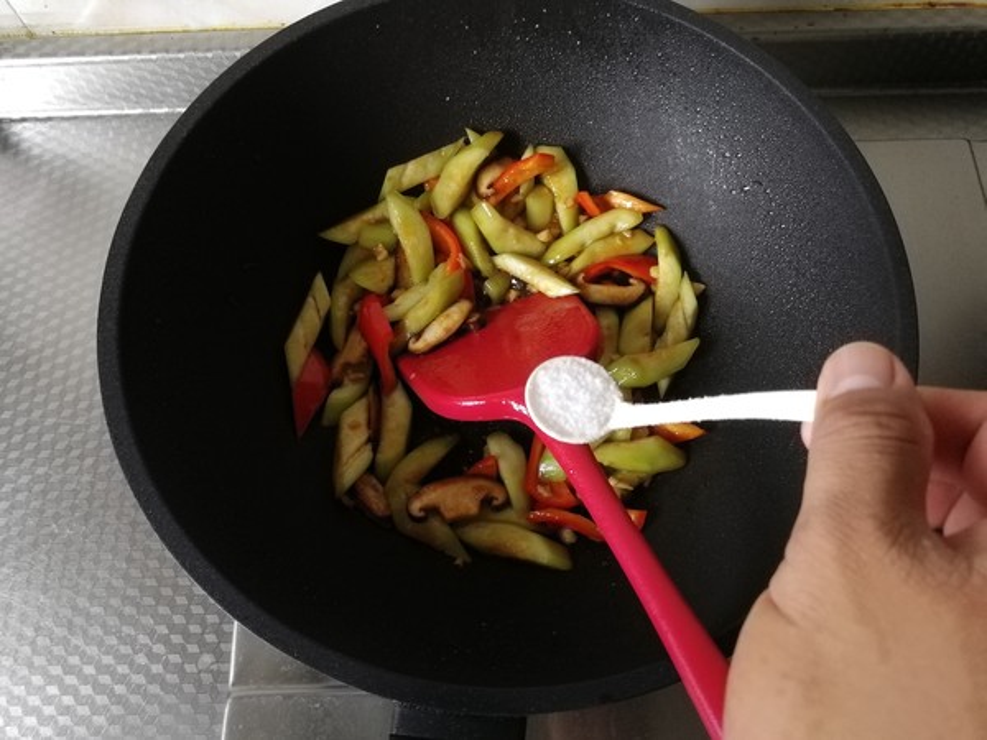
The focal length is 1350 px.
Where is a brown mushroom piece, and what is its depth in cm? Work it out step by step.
Pixel: (456, 497)
Edge pixels: (408, 504), (505, 490)
Size in the image = √((505 - 408)² + (504 - 490)²) = 98 px
Real size ≈ 4.5 cm
Depth = focal length · real size / size in the image = 1350 · 4.5 / 98 = 62.0 cm
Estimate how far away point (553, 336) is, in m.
0.622
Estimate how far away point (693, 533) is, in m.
0.602
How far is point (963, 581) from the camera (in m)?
0.411
